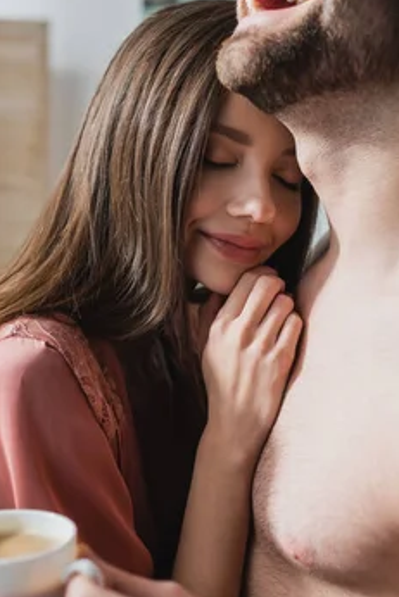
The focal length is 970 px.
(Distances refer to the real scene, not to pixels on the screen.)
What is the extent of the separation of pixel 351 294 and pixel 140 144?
1.04 ft

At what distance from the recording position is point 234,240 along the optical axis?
1227 millimetres

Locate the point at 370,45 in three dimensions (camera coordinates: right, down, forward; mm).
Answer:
(178, -263, 1001)

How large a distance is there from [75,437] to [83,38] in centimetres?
224

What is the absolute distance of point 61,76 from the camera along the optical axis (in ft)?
10.1

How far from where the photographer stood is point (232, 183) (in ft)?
3.95

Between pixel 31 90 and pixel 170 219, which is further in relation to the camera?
pixel 31 90

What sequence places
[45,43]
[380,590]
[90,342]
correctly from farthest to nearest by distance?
[45,43]
[90,342]
[380,590]

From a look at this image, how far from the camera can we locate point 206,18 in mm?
1210

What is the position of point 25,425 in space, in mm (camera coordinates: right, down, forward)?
(-184, 134, 1029)

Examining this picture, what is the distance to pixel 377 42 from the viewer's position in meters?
1.00

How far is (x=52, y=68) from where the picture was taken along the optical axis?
3074mm

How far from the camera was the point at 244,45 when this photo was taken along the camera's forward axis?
1024mm

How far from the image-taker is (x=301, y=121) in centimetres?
107

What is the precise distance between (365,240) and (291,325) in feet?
0.49

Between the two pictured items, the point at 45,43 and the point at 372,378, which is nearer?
the point at 372,378

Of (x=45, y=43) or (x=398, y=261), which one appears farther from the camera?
(x=45, y=43)

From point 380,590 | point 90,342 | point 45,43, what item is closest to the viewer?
point 380,590

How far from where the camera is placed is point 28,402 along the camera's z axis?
3.40 feet

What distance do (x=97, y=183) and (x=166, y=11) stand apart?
0.78 feet

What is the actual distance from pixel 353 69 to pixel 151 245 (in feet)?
1.12

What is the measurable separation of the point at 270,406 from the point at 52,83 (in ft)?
7.13

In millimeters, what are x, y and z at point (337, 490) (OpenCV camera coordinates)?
(144, 201, 1017)
